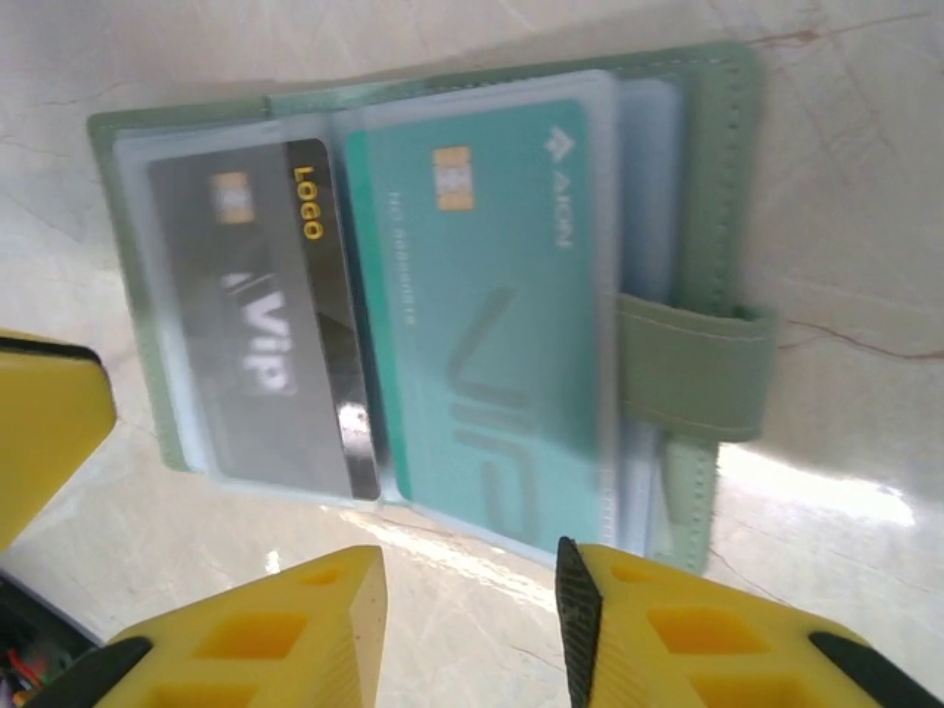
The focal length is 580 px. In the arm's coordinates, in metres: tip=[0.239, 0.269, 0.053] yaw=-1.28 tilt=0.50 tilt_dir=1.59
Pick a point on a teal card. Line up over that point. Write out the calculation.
Teal card: pixel (487, 295)
Going straight down, the gripper lands at: (540, 487)
Gap right in the image ≈ -0.010 m
Gap up in the image ≈ 0.039 m
Image right, in the arm's axes = (cos(yaw), sin(yaw)) = (cos(-1.28), sin(-1.28)) = (0.287, -0.958)
Image up, in the arm's axes = (-sin(yaw), cos(yaw)) = (0.958, 0.287)
Move = gap right · image right + gap up · image up = -0.010 · (0.287, -0.958) + 0.039 · (0.958, 0.287) = (0.034, 0.021) m
Target = tip + move = (0.239, 0.269) + (0.034, 0.021) = (0.273, 0.290) m
Length of the move = √(0.034² + 0.021²) = 0.040 m
Already lined up (within 0.02 m)? 0.040 ≥ 0.02, so no
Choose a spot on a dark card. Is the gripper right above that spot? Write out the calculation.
Dark card: pixel (258, 356)
Going straight down, the gripper lands at: (540, 487)
Gap right in the image ≈ -0.076 m
Gap up in the image ≈ 0.018 m
Image right, in the arm's axes = (cos(yaw), sin(yaw)) = (cos(-1.28), sin(-1.28)) = (0.287, -0.958)
Image up, in the arm's axes = (-sin(yaw), cos(yaw)) = (0.958, 0.287)
Move = gap right · image right + gap up · image up = -0.076 · (0.287, -0.958) + 0.018 · (0.958, 0.287) = (-0.005, 0.078) m
Target = tip + move = (0.239, 0.269) + (-0.005, 0.078) = (0.234, 0.347) m
Length of the move = √((-0.005)² + 0.078²) = 0.078 m
Lined up (within 0.02 m)? 0.078 ≥ 0.02, so no
